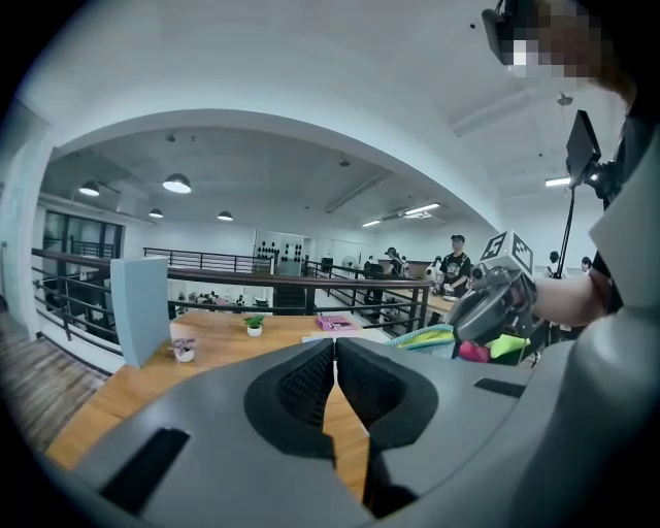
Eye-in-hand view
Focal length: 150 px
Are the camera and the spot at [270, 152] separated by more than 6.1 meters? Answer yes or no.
No.
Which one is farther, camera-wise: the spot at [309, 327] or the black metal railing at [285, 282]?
The black metal railing at [285, 282].
